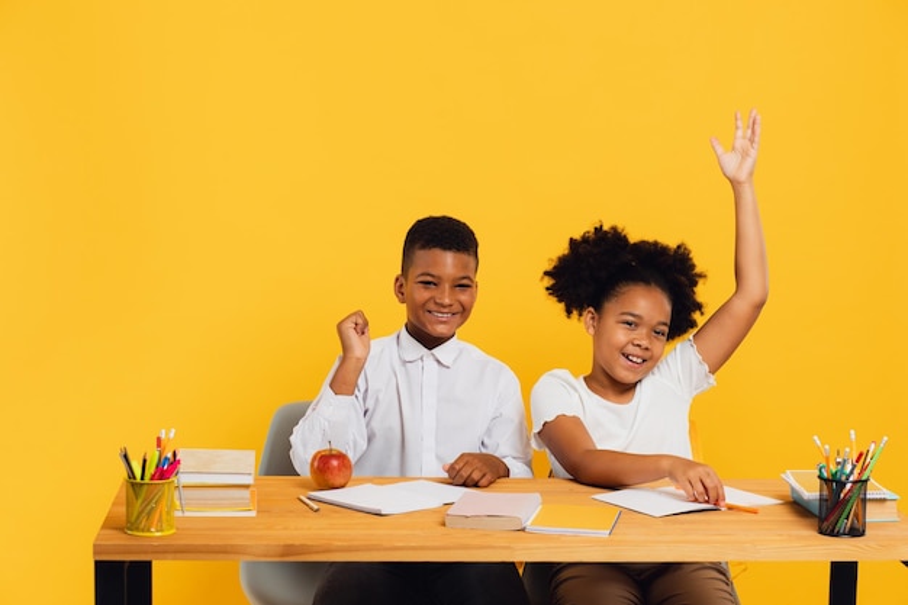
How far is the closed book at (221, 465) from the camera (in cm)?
231.8
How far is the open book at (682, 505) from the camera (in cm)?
240.8
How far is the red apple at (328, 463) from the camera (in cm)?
247.1
